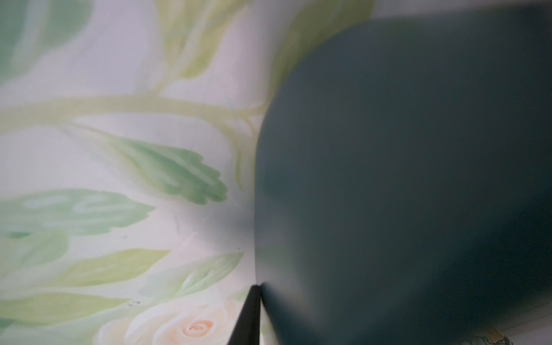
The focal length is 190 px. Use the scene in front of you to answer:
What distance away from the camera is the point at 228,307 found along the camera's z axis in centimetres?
15.6

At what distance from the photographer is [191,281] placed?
118 millimetres

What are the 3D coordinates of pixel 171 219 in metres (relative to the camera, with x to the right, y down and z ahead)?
(-0.045, 0.017, 0.087)

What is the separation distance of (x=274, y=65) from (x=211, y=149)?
3.7 cm

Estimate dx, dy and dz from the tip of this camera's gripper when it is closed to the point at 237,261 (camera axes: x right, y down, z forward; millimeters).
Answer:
(-22, -2, 28)

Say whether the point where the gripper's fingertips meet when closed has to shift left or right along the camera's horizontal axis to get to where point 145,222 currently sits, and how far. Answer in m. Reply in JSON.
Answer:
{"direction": "left", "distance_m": 0.055}

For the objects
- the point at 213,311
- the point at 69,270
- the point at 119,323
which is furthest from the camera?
the point at 213,311

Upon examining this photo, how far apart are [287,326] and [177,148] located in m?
0.07

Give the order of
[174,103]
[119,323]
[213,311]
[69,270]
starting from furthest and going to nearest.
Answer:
[213,311] > [119,323] > [69,270] > [174,103]

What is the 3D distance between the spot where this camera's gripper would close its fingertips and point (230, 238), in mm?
34

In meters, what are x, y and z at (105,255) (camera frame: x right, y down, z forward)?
(-0.074, 0.032, 0.086)

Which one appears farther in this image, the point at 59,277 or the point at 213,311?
the point at 213,311

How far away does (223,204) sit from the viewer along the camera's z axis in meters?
0.09

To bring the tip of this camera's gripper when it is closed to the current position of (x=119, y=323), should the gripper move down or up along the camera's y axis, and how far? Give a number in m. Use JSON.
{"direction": "down", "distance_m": 0.031}

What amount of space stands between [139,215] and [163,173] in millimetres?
22

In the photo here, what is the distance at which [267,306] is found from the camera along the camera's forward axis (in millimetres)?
82

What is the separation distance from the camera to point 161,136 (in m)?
0.07

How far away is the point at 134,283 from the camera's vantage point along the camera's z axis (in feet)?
0.34

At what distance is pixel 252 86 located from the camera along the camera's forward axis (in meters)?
0.07

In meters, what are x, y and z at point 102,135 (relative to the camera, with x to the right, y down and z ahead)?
(-0.053, -0.013, 0.061)

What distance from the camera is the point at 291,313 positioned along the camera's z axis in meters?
0.07

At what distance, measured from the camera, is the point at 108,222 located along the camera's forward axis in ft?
0.26

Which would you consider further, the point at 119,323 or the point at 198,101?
the point at 119,323

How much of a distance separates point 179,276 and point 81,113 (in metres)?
0.09

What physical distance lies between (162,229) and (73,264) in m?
0.04

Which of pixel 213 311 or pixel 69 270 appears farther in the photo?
pixel 213 311
